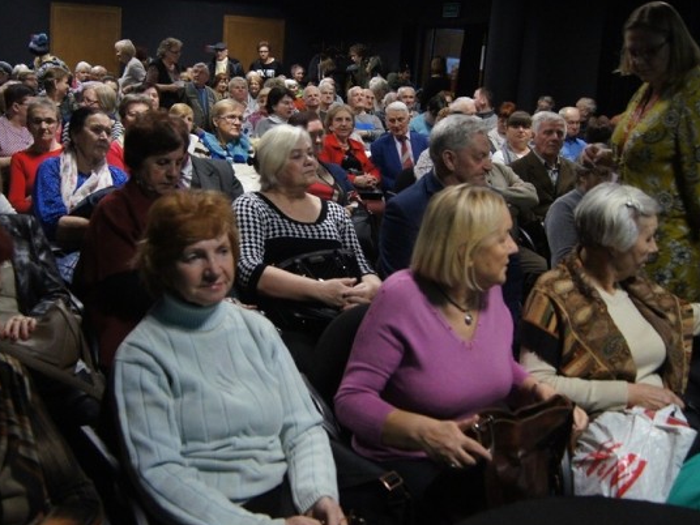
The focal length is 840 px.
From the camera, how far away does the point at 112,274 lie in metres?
2.65

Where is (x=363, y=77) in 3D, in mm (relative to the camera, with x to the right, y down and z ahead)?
(209, -2859, 12902)

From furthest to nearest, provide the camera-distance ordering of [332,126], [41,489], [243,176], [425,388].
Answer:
[332,126] → [243,176] → [425,388] → [41,489]

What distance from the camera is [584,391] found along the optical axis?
234 centimetres

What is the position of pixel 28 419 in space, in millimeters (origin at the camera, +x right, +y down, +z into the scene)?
(-628, 307, 1611)

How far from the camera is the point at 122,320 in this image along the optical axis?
2595 millimetres

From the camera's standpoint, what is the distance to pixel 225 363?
1.90 meters

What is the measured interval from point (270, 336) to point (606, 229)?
1.05m

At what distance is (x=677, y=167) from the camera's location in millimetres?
2953

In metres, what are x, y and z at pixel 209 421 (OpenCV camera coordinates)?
(-0.31, 0.34, 1.81)

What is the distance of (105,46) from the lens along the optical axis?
16042 mm

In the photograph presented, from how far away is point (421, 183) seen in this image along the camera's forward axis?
333 centimetres

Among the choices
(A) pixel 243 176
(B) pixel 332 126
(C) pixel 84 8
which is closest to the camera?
(A) pixel 243 176

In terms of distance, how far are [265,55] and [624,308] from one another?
10.3 meters

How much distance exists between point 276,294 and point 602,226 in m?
1.05

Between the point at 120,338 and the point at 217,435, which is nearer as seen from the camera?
the point at 217,435

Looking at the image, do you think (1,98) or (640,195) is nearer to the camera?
(640,195)

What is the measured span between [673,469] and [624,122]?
1.44 m

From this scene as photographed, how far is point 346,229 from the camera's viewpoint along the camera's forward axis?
3.17 m

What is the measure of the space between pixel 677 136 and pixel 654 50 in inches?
12.0

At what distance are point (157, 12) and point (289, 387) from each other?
15640mm

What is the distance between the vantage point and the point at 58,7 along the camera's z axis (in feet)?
50.5

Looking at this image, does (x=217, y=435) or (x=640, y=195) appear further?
(x=640, y=195)
